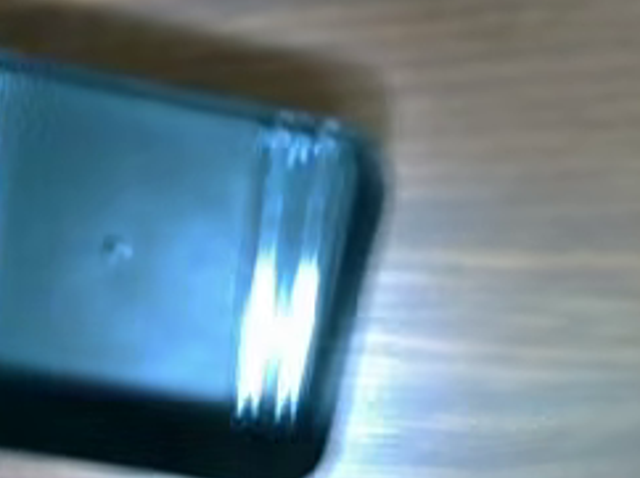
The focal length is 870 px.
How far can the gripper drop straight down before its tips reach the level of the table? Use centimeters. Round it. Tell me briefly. To bring its tips level with the table, the hand must descend 23 centimeters.
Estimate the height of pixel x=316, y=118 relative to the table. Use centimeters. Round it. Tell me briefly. Relative to the table, the height of pixel x=316, y=118 is 0 centimeters.
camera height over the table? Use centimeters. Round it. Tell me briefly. The lens's height over the table is 33 centimeters.
